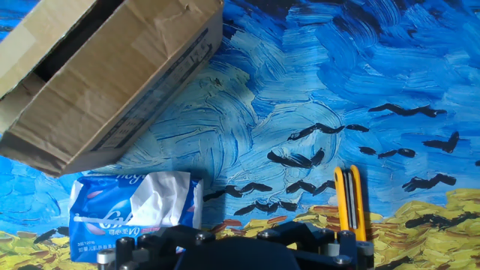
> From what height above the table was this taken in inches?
16.5 in
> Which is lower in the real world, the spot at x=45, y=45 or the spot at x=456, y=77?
The spot at x=456, y=77
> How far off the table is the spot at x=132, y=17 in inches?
6.5 in
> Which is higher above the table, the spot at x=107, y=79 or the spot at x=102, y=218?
The spot at x=107, y=79
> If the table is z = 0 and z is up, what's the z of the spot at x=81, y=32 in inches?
5.9 in
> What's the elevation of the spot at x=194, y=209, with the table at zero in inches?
1.2 in
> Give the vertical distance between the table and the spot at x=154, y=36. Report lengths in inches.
6.0 in
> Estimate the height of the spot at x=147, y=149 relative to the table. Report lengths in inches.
0.0 in
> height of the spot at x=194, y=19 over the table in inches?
5.6 in
